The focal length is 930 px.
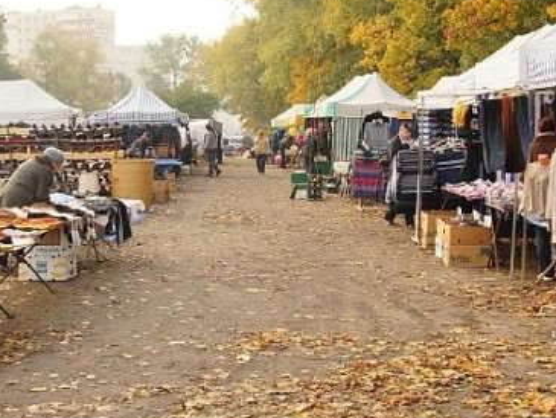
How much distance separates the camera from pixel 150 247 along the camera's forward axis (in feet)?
45.8

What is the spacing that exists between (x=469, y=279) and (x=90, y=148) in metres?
15.2

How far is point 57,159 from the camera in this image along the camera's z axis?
464 inches

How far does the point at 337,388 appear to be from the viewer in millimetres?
6385

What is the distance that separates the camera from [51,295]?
9.89 metres

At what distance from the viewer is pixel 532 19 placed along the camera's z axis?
63.7 ft

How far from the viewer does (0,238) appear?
8544mm

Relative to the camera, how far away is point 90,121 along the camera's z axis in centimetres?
3366

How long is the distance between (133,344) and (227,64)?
138 ft

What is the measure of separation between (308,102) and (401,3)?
12.9 metres

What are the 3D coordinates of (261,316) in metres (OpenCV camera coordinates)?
(-0.17, 1.02, 8.86)

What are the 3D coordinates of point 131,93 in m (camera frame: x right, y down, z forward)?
(-5.38, -4.23, 33.68)

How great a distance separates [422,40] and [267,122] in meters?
30.8

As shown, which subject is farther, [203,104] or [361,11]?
[203,104]

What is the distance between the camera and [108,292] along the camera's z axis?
33.3 ft

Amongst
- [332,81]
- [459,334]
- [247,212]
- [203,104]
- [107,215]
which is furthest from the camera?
[203,104]

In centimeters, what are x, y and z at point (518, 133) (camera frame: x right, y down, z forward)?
(331, -105, 1308)

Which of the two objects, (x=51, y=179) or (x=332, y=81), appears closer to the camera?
(x=51, y=179)

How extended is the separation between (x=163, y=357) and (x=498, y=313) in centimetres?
349

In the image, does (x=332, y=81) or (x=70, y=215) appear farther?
(x=332, y=81)

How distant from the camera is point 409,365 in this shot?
23.0 feet

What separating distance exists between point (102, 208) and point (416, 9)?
15.0 meters

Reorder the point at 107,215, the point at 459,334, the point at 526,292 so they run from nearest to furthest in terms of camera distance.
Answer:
1. the point at 459,334
2. the point at 526,292
3. the point at 107,215
